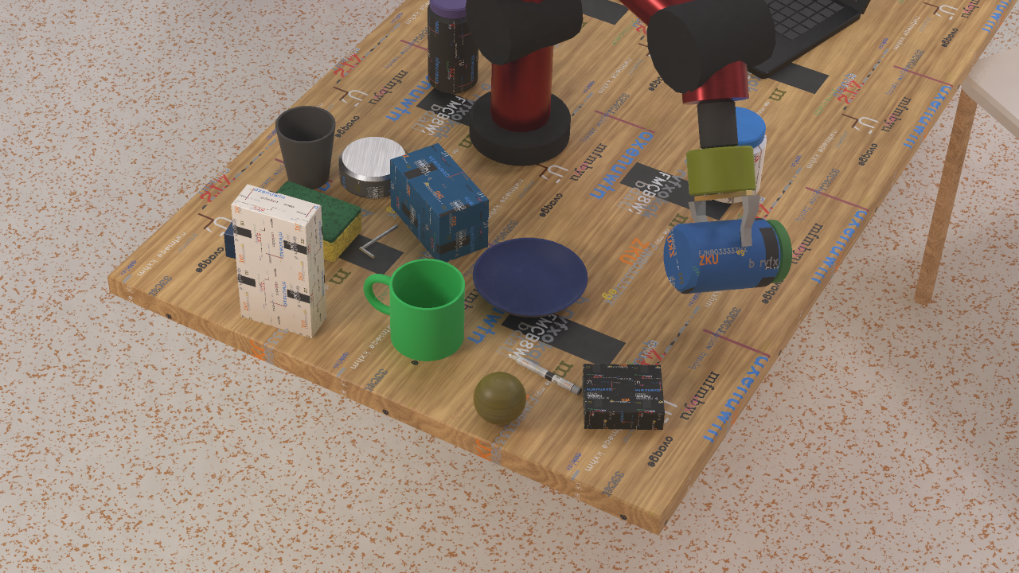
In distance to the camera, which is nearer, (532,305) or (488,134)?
(532,305)

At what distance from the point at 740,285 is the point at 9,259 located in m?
1.533

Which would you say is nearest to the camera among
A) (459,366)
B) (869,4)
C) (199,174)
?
(459,366)

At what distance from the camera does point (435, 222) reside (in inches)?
89.28

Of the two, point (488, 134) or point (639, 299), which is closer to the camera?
point (639, 299)

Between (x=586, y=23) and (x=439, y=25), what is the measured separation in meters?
0.276

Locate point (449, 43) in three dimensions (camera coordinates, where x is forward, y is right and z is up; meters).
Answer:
(2.483, -0.076, 0.306)

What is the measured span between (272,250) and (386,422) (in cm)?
90.2

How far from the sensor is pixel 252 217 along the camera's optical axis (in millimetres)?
2117

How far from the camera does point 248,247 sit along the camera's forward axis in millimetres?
2151

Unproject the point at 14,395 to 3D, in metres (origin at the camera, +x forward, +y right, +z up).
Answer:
(3.024, -0.757, -0.168)

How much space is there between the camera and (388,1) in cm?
382.0

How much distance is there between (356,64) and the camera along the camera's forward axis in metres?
2.585

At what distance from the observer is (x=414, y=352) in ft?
7.156

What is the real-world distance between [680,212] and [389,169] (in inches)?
13.93

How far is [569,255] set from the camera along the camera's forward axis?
2288 mm

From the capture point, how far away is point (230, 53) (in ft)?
12.080
